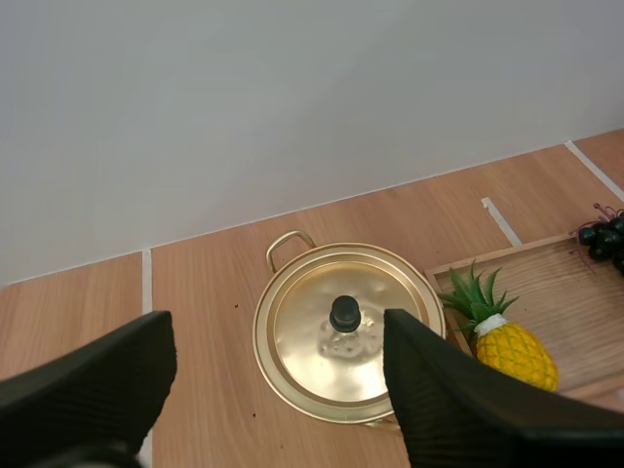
Which direction, left or right, must x grow across the image so that the black knob gets a smaller x than the pineapple? right
If the pineapple were knocked straight sideways toward the farther of the photo's left and right edges, which edge would it head for, left or right? left
